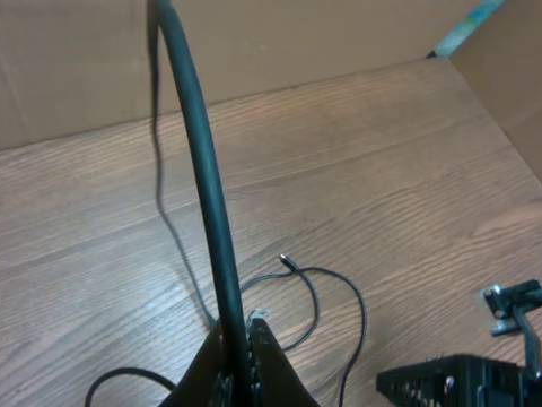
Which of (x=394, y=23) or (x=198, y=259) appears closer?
(x=198, y=259)

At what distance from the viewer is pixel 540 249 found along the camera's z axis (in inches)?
28.55

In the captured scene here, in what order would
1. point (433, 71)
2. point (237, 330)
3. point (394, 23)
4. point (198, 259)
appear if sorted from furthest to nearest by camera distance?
point (433, 71)
point (394, 23)
point (198, 259)
point (237, 330)

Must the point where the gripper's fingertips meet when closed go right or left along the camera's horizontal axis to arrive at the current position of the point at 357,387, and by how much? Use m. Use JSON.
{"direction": "right", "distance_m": 0.124}

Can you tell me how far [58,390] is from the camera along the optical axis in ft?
1.28

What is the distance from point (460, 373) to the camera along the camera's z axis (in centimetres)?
27.2

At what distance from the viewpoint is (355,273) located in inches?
22.60

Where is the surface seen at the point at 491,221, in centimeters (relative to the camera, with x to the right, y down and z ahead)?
(41.4, 3.3, 71.5)

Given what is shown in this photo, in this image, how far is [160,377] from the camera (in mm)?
429

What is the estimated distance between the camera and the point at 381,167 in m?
0.68

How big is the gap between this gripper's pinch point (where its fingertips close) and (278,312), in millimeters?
431

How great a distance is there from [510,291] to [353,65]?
1.770 ft

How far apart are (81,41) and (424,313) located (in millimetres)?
601

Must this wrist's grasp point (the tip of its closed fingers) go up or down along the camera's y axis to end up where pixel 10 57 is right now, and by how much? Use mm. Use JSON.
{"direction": "up", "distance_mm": 190}

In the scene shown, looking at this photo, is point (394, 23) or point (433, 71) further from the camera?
point (433, 71)

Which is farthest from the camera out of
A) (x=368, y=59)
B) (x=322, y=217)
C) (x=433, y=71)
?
(x=433, y=71)

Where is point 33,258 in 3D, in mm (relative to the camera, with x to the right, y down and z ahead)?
(-296, 68, 434)

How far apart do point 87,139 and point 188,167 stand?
152 mm

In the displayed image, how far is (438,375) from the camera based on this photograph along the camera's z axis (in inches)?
11.47

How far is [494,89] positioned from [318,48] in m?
0.46

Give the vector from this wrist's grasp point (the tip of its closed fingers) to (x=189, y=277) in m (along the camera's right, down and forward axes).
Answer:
(-0.104, 0.066, 0.394)

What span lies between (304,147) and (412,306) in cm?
31.0

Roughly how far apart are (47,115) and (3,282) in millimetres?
217

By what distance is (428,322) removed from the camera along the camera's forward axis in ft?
1.90

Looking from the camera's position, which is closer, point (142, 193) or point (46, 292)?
point (46, 292)

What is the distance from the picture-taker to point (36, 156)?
0.48 metres

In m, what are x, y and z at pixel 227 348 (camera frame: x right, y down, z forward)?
(-0.009, 0.031, 0.078)
